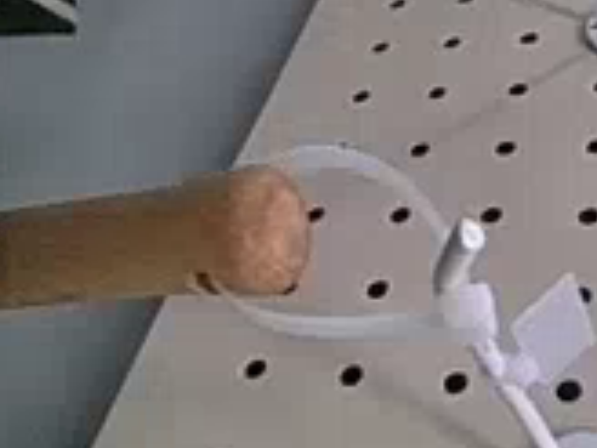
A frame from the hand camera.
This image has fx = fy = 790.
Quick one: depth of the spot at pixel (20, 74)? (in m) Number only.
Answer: 0.451
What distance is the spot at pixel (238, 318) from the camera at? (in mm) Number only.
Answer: 238
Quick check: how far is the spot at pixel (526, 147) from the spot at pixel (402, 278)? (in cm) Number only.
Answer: 6.1
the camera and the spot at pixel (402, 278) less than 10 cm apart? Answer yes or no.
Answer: no
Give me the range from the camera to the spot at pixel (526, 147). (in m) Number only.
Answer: 0.245
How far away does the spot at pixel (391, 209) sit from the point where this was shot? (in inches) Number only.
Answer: 9.7
